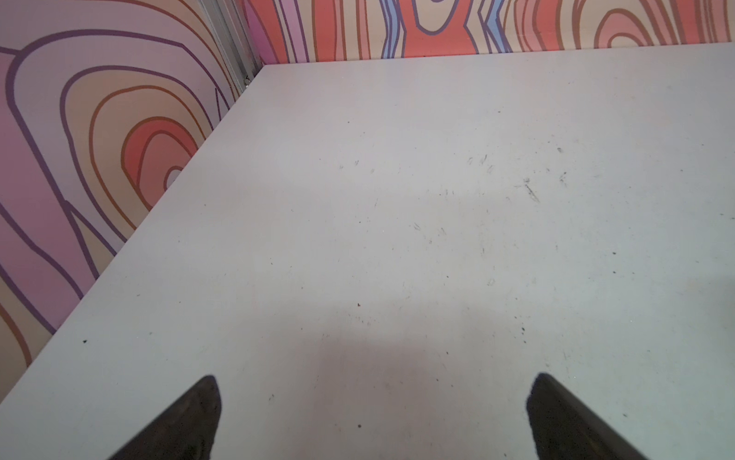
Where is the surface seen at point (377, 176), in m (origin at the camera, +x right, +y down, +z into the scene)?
(0.009, -0.044, 0.268)

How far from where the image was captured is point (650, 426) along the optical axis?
13.8 cm

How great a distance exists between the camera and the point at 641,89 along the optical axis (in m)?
0.304

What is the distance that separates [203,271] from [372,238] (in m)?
0.128

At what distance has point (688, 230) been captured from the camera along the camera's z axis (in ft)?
0.638

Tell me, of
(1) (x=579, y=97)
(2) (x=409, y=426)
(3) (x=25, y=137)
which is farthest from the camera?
(1) (x=579, y=97)

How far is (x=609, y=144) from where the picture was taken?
0.834ft

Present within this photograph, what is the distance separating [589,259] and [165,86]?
42.4 cm

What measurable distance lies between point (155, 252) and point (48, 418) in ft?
0.367

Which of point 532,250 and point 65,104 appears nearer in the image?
point 532,250

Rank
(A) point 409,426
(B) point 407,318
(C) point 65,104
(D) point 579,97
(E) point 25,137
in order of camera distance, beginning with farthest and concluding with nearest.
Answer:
(D) point 579,97 > (C) point 65,104 > (E) point 25,137 > (B) point 407,318 > (A) point 409,426

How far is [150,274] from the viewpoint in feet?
0.791

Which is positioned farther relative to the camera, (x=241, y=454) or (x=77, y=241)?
(x=77, y=241)

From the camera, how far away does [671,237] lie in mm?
193

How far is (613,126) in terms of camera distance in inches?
10.62

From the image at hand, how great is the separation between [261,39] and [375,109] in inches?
9.29

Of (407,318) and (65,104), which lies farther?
(65,104)

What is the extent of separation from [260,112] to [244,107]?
0.098 feet

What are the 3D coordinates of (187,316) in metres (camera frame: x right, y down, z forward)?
(-0.121, 0.054, 0.211)

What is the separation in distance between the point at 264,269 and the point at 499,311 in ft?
0.515

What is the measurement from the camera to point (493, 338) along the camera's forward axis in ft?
0.560

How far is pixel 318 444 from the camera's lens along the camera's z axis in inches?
6.15

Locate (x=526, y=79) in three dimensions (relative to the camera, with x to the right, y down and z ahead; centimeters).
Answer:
(17.9, -15.8, 34.4)
